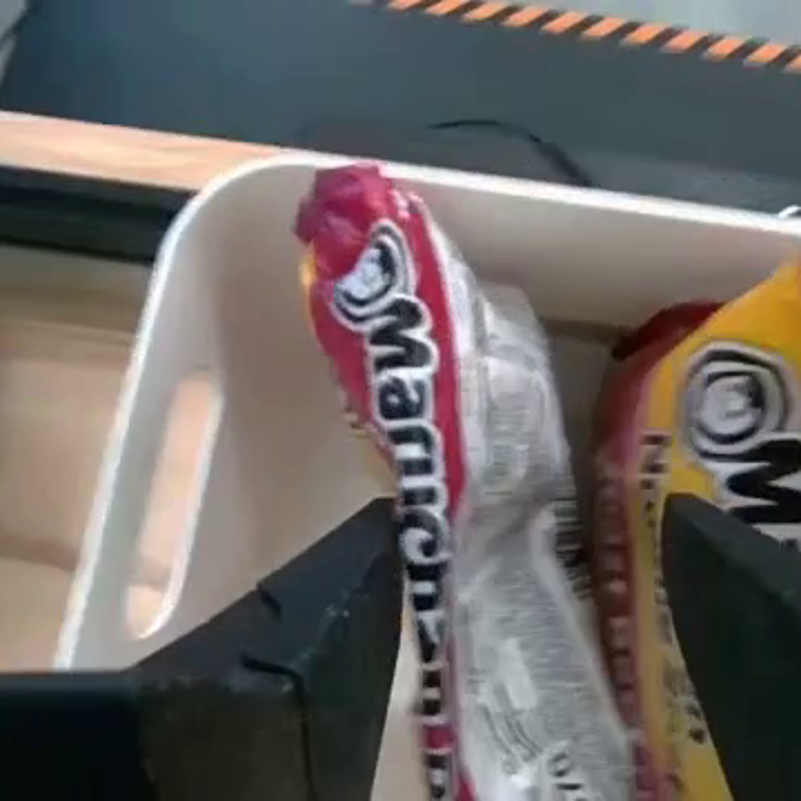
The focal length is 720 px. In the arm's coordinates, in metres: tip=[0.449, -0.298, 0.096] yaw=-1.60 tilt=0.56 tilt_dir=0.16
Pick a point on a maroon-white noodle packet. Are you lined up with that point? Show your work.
Maroon-white noodle packet: at (448, 512)
Spot straight below the gripper: (543, 526)
Error right in the picture ≈ -0.012 m
Error up in the picture ≈ 0.001 m
Picture right, in the arm's axes = (cos(yaw), sin(yaw)) = (cos(-1.60), sin(-1.60)) = (-0.029, -1.000)
Picture up, in the arm's axes = (-sin(yaw), cos(yaw)) = (1.000, -0.029)
Move = error right × picture right + error up × picture up = -0.012 × (-0.029, -1.000) + 0.001 × (1.000, -0.029) = (0.001, 0.012) m
Goal = tip + move = (0.449, -0.298) + (0.001, 0.012) = (0.450, -0.286) m
Distance to move = √(0.001² + 0.012²) = 0.012 m
Lined up (within 0.02 m)? 0.012 < 0.02, so yes
